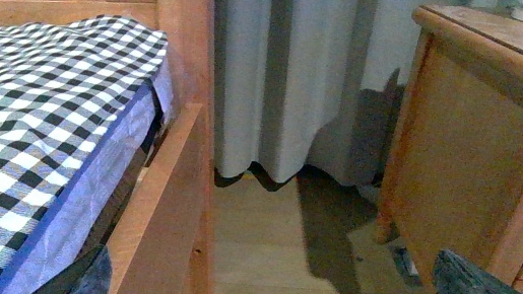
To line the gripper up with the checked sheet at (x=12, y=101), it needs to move one hundred sixty-two millimetres to the left.
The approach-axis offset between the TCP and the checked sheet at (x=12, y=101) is one hundred ninety millimetres.
